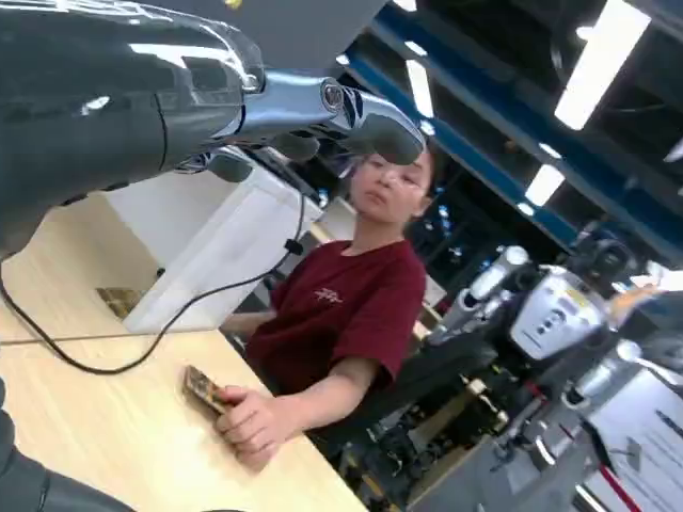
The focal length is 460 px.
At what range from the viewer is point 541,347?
1.831 metres

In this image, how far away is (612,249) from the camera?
184.1 cm

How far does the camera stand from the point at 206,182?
75.3cm

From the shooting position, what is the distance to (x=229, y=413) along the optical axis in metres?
0.525

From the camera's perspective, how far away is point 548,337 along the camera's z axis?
182.4 cm

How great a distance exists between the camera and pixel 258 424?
534 millimetres

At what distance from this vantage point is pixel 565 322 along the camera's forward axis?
180.4 centimetres

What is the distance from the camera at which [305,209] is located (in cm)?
62.5
